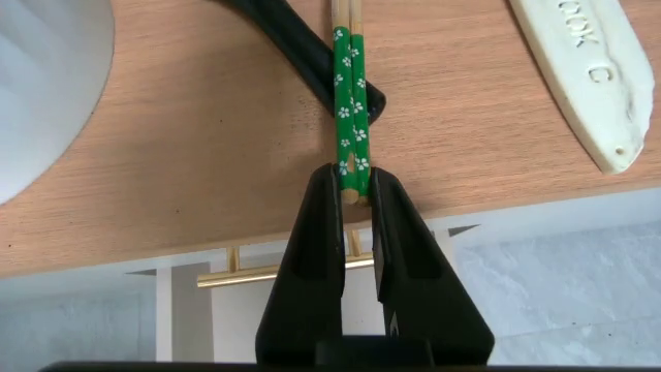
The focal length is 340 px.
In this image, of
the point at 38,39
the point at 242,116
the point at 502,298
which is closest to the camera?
the point at 38,39

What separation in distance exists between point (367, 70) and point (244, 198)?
0.09 m

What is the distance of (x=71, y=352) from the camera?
0.87m

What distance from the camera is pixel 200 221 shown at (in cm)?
15.2

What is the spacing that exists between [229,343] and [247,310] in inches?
2.10

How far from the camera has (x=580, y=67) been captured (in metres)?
0.16

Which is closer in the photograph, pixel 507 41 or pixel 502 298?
pixel 507 41

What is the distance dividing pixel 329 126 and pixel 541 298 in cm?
101.7

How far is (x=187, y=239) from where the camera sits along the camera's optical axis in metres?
0.15

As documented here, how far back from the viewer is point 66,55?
137mm

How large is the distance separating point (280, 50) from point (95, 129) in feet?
0.33

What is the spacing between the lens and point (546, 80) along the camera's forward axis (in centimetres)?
16.9

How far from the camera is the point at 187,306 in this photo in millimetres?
441

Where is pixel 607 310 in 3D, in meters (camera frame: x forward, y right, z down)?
(0.905, 0.772, 0.347)

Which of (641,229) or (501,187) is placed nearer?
(501,187)

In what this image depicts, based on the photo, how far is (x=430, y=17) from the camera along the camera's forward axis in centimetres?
18.9

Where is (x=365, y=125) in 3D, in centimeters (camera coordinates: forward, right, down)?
(14.5, 1.7, -2.5)

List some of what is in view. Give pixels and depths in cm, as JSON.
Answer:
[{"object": "chopsticks", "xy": [349, 93], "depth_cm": 14.9}]
